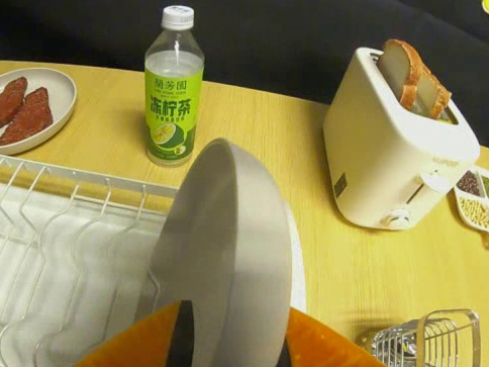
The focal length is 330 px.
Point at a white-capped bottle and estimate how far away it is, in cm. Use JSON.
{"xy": [174, 56], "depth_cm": 29.2}
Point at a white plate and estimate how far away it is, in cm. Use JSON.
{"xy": [47, 78], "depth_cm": 45.3}
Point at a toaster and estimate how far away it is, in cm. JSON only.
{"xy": [403, 154], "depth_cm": 28.3}
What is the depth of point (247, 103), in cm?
51.8
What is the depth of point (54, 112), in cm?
41.2
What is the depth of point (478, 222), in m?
0.390
